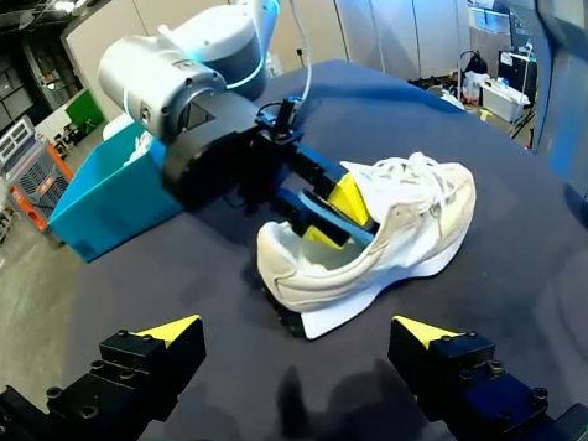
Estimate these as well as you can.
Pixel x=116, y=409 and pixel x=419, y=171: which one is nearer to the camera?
pixel x=116, y=409
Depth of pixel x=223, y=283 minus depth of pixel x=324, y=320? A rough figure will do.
93 mm
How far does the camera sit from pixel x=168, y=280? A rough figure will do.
363 mm
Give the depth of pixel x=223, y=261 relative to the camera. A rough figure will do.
360 mm
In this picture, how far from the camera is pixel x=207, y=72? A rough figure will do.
220 mm
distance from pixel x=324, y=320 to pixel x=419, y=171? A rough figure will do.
175 mm
